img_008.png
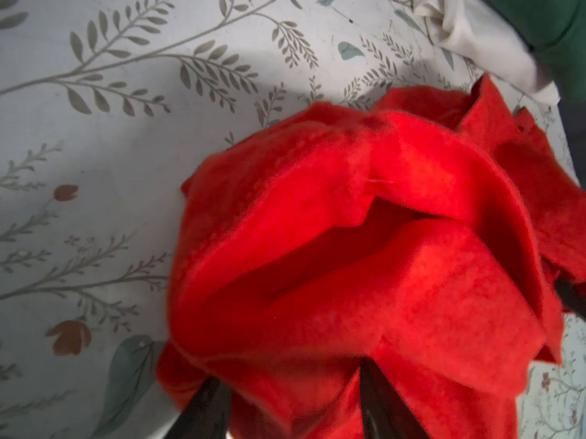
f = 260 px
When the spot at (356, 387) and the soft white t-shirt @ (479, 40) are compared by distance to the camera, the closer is the spot at (356, 387).
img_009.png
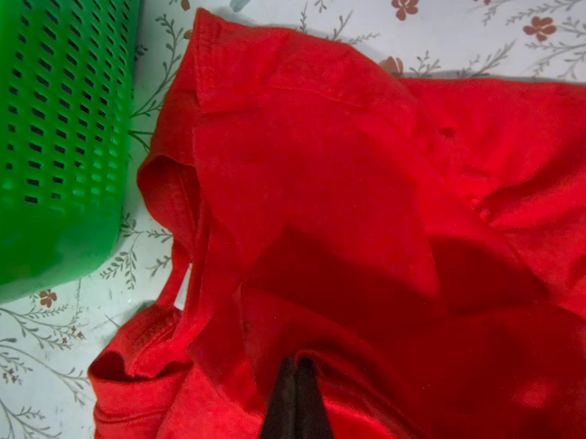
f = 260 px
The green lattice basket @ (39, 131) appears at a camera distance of 12.0 cm.
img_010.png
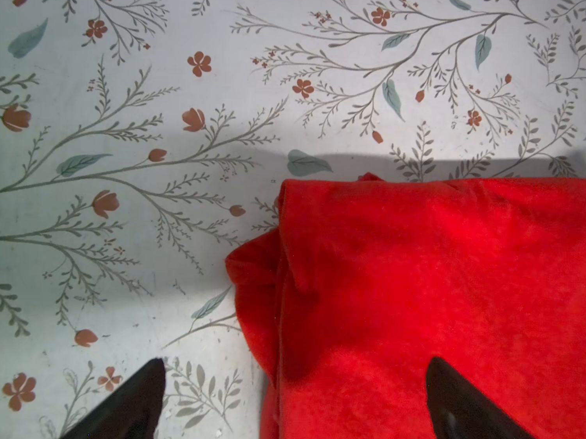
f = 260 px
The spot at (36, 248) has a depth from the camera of 15.6 cm.
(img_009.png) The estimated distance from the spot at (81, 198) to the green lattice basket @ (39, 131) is 3.6 cm.
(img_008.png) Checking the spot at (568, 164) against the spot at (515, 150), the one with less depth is the spot at (515, 150).
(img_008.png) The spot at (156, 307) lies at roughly 10.4 cm from the camera.
